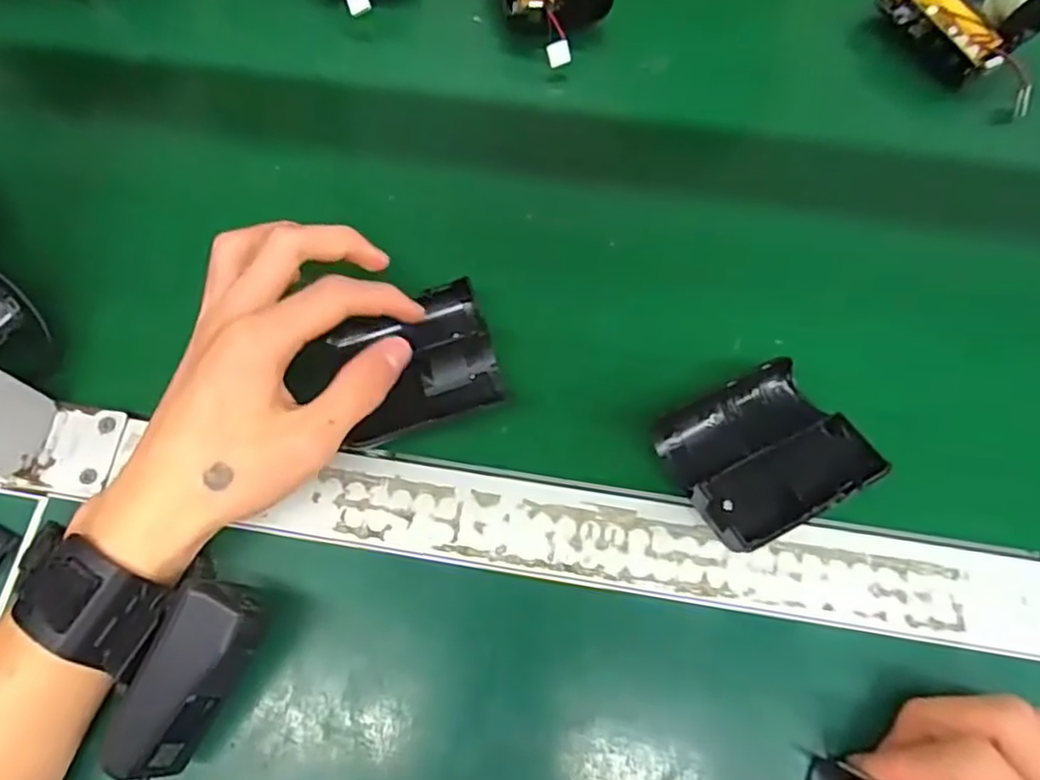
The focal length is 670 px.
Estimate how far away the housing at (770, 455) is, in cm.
30.7
